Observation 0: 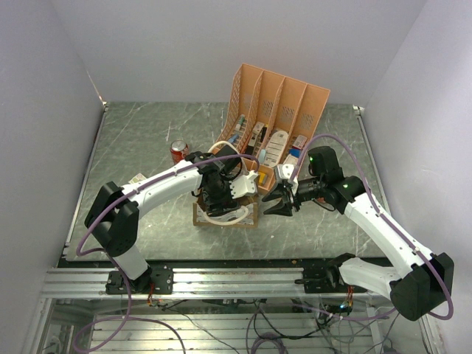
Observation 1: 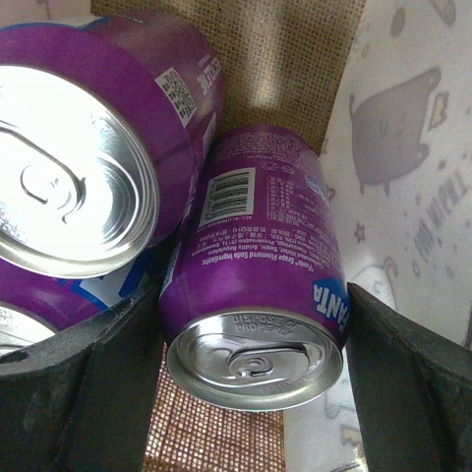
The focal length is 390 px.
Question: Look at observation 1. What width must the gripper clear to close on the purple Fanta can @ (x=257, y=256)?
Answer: 5.4 centimeters

